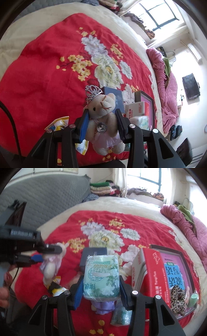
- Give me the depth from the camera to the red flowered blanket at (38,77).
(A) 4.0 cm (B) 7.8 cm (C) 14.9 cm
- (C)
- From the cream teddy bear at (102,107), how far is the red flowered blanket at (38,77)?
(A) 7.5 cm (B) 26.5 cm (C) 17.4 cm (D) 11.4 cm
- (C)
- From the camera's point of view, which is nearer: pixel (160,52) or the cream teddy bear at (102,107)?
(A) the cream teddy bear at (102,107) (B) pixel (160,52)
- (A)
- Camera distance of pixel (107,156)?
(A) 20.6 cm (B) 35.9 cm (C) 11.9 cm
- (A)
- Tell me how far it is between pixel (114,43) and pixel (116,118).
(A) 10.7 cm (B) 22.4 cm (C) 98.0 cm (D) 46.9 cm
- (D)
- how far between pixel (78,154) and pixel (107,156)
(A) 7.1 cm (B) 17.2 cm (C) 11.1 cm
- (C)
